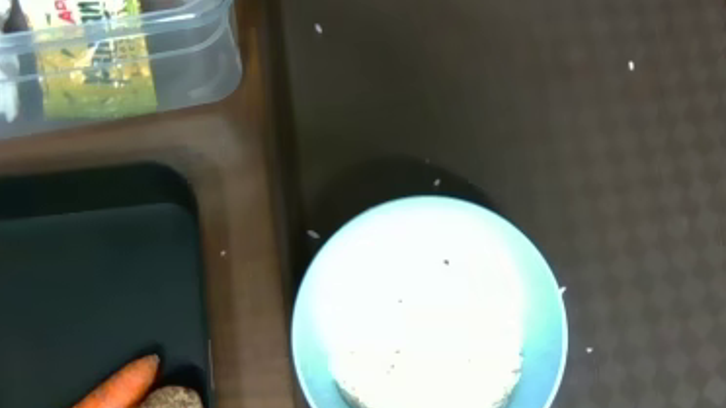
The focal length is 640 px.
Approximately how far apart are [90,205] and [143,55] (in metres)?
0.091

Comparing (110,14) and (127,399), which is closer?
(127,399)

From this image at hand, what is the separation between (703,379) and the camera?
0.309 m

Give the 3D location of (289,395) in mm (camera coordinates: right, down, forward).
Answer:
(-35, 93, 310)

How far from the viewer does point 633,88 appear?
351 millimetres

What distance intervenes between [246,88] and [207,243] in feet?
0.281

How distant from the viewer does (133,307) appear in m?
0.316

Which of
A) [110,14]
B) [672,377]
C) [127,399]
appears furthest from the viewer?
[110,14]

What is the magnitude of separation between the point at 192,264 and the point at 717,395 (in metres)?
0.275

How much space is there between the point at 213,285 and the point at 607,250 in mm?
205

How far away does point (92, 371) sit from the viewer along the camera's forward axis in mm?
308

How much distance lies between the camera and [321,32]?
1.169 feet

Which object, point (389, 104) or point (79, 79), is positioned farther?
point (389, 104)

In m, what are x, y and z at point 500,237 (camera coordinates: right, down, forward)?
(0.063, 0.015, 0.285)

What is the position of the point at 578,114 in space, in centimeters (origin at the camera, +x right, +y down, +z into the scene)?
(12.0, -5.0, 34.6)

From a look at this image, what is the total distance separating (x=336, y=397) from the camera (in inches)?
11.39

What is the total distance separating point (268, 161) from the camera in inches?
13.29

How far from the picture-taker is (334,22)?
0.358m

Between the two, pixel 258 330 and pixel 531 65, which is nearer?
pixel 258 330

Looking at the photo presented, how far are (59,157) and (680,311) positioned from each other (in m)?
0.333

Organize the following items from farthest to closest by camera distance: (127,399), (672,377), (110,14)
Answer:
(110,14) → (672,377) → (127,399)

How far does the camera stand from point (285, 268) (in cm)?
32.2

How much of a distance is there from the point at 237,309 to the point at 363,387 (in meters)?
0.075
